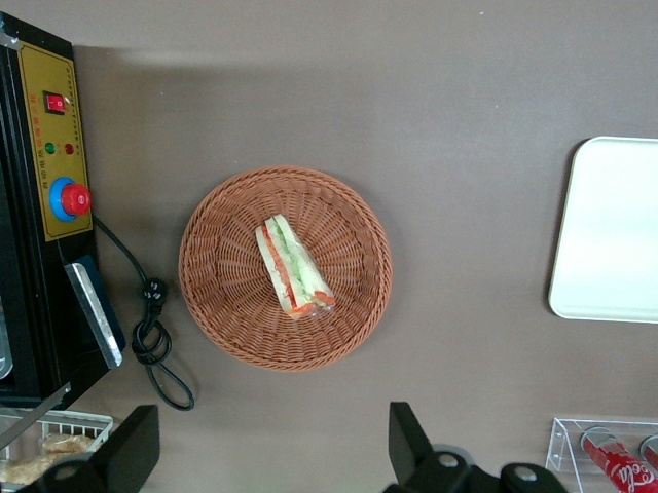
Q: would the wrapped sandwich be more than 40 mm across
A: Yes
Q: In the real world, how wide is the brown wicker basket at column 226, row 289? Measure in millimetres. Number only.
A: 292
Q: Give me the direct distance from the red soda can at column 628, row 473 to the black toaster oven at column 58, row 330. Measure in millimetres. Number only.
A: 798
